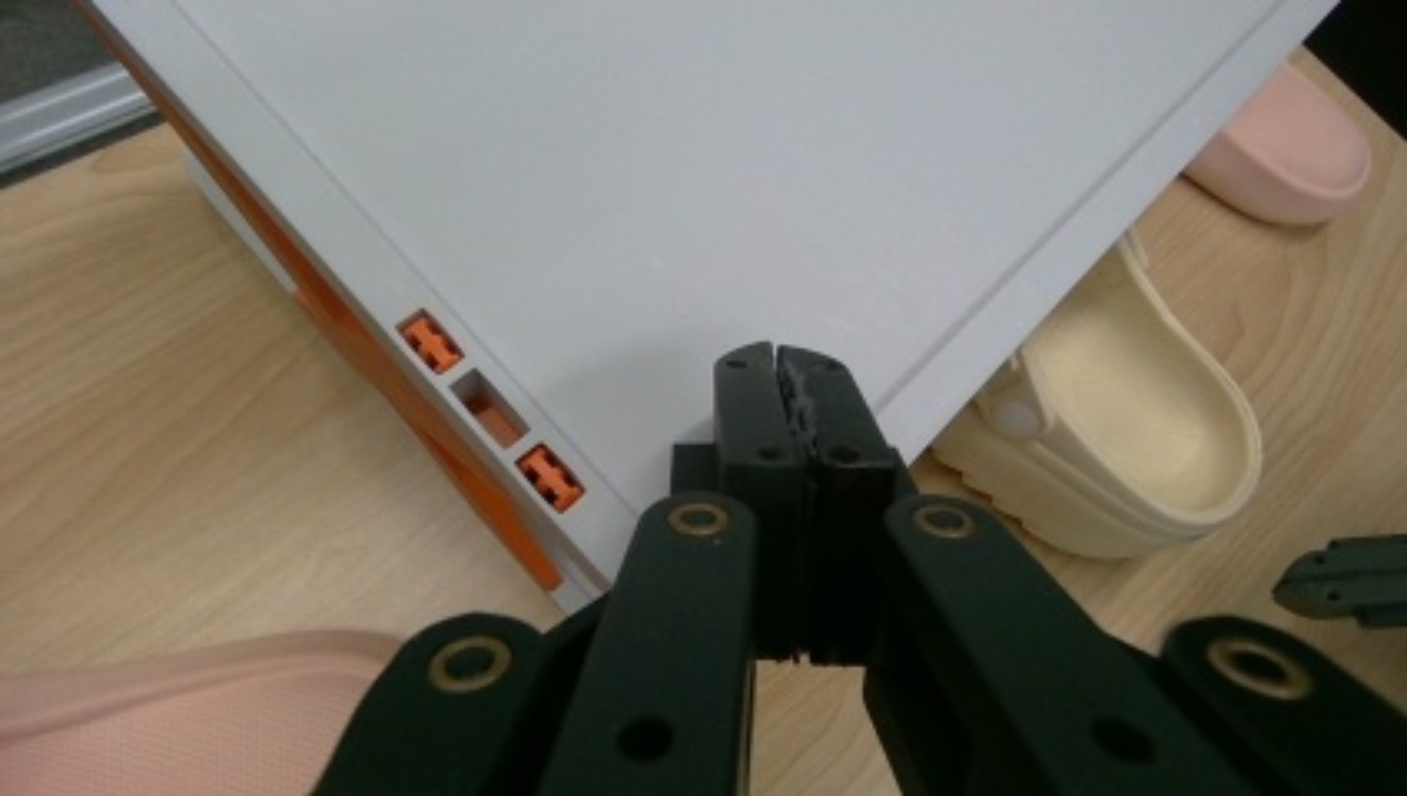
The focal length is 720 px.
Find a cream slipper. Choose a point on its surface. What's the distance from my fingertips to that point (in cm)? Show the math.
Where the fingertips would meet: at (765, 446), depth ≈ 11.4 cm
Cream slipper: at (1129, 419), depth ≈ 27.8 cm
Forward = object depth − fingertip depth = 27.8 − 11.4 = 16.4 cm
Right of the fingertips ≈ 15.6 cm
Down from the fingertips ≈ 0.1 cm
Distance = √(forward² + right² + down²) = √(16.4² + 15.6² + 0.1²) = 22.6 cm
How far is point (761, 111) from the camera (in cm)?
13.2
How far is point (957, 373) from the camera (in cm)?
12.0
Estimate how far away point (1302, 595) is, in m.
0.23
